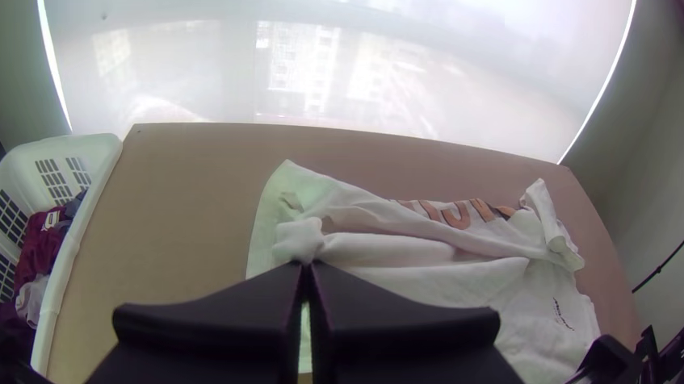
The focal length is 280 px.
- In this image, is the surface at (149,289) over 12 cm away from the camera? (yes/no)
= Yes.
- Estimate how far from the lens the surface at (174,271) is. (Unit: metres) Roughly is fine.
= 0.26
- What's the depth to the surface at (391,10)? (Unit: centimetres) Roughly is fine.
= 53
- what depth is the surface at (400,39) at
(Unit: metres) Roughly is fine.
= 0.59
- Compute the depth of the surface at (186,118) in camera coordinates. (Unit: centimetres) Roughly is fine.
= 64
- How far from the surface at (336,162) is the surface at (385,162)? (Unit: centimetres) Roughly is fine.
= 9
